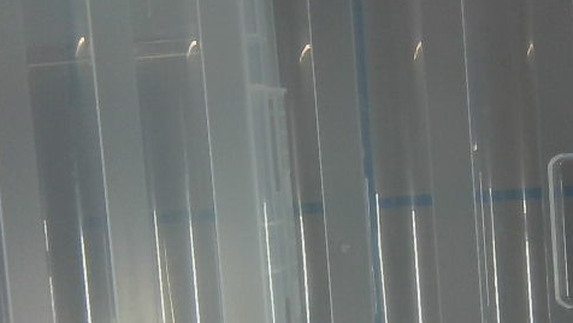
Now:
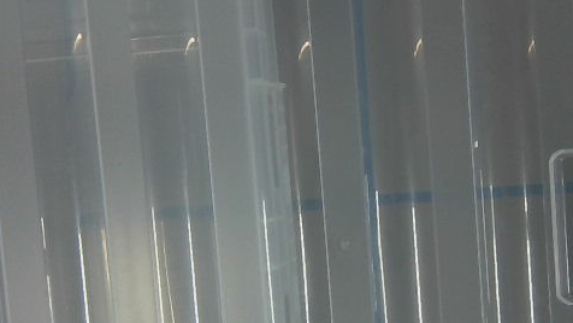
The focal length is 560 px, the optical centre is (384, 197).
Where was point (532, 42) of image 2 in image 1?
[531, 46]
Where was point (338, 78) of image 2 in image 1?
[339, 83]
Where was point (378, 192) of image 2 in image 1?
[378, 195]
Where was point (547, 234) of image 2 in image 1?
[546, 237]
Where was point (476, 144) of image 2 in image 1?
[475, 147]
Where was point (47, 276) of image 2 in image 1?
[49, 278]
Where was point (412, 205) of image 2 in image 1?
[412, 208]
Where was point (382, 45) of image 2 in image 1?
[382, 50]
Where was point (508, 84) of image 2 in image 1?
[507, 89]
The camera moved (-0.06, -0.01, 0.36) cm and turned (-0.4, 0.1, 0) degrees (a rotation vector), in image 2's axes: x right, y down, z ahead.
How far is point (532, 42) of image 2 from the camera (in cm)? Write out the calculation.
In image 1: (531, 46)
Lens distortion: small
Without the rotation = (531, 46) rotated by (0.4, -0.1, 0) degrees = (530, 42)
Shift in x = 530 - 532 = -2 px, too small to triangulate
Estimated depth ≈ 48.9 cm
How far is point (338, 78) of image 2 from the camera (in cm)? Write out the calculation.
In image 1: (339, 83)
Lens distortion: small
Without the rotation = (339, 83) rotated by (0.4, -0.1, 0) degrees = (338, 79)
Shift in y = 79 - 78 = 1 px, too small to triangulate
Estimated depth ≈ 48.4 cm
